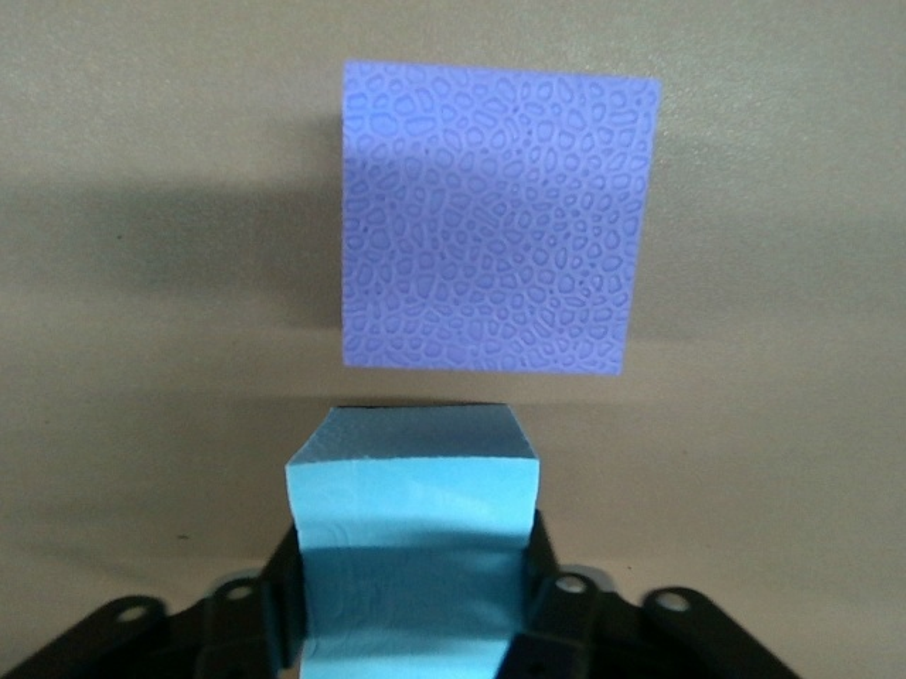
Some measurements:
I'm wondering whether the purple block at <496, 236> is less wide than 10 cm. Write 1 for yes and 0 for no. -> 1
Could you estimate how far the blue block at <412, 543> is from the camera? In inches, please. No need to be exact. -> 5 in.
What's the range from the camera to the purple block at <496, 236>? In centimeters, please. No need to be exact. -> 10 cm.
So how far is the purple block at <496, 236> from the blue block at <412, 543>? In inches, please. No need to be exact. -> 3 in.
